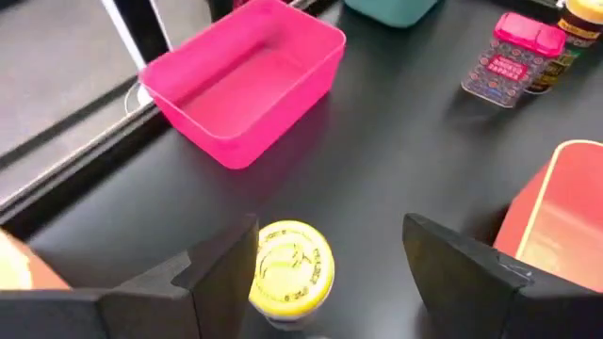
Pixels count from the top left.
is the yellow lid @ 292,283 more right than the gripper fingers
nope

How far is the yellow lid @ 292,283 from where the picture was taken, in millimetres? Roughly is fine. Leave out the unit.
154

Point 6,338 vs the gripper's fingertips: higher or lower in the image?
lower

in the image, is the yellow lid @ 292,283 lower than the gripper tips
yep

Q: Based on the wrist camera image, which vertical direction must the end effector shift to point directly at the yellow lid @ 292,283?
down

